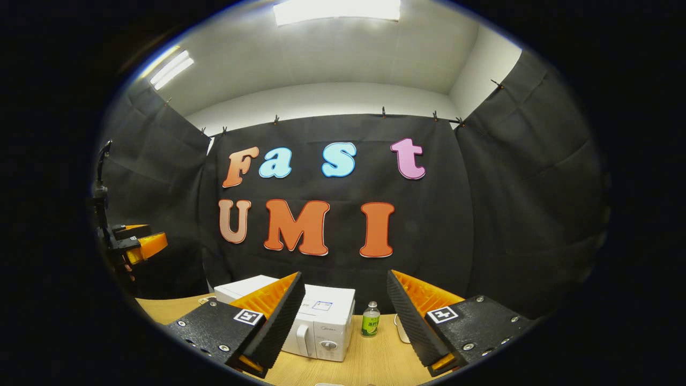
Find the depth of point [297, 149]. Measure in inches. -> I'd say 35.6in.
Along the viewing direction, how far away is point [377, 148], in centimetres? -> Approximately 84.7cm.
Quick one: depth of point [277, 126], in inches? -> Looks like 37.9in.
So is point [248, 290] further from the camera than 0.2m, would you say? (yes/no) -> Yes
